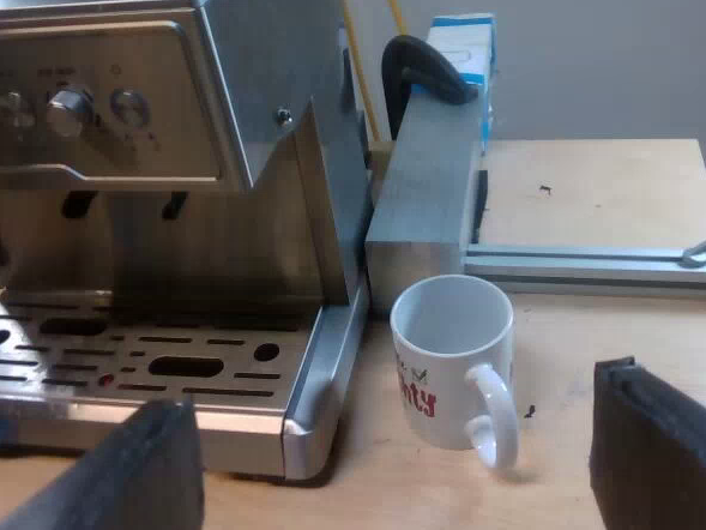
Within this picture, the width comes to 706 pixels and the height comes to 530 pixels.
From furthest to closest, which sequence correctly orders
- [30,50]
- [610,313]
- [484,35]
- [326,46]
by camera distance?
[484,35] → [610,313] → [326,46] → [30,50]

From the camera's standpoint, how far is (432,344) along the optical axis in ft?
1.780

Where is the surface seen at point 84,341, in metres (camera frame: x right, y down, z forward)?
(-0.205, 0.058, 0.569)

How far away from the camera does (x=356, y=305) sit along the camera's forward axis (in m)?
0.575

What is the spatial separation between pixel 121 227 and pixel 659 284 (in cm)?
43.1

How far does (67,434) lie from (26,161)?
0.215 m

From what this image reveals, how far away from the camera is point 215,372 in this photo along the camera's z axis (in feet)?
1.751

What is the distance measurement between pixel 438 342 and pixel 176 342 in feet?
0.641

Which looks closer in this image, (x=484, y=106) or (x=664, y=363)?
(x=664, y=363)

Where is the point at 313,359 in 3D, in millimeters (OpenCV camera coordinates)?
(-28, 67, 524)

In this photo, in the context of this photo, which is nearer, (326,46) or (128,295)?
(326,46)

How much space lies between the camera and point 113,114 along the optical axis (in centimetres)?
36.9

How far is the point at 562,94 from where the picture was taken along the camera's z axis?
4.291ft

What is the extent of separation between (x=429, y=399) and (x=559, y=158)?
1.337 ft

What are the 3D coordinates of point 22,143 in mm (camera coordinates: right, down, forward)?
(-172, -64, 391)

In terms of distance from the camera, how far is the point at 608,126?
52.08 inches

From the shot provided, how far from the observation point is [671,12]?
1.185m

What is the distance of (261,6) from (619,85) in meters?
1.030

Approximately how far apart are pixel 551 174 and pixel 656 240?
14.7 cm

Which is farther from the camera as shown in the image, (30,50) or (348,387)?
(348,387)

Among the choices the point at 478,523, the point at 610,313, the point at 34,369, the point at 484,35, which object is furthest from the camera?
the point at 484,35

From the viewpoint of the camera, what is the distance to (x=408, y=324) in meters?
0.513

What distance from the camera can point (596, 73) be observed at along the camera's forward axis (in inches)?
50.11
